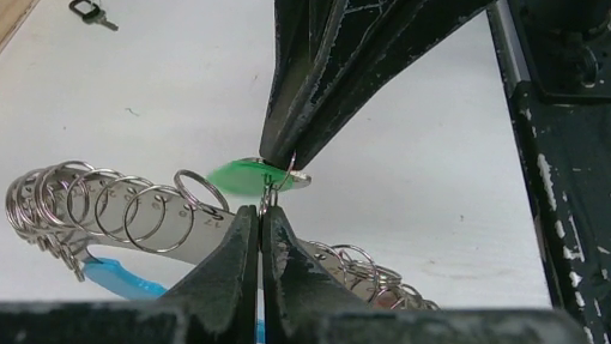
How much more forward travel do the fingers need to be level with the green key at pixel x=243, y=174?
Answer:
About 0.3 in
